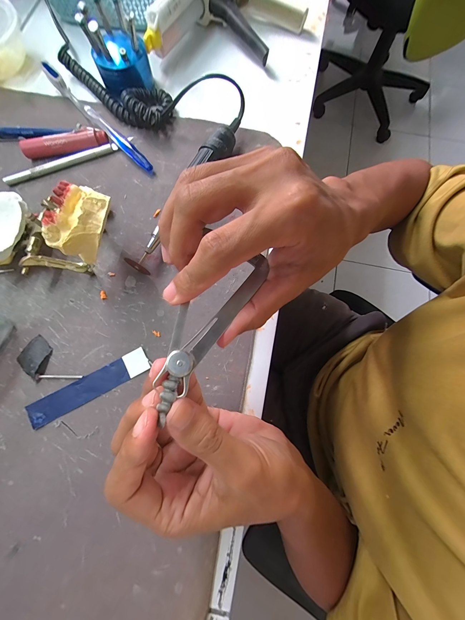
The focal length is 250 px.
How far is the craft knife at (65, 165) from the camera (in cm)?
27.2
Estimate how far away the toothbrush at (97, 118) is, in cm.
28.1
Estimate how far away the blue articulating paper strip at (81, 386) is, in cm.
21.5
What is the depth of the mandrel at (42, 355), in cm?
21.7
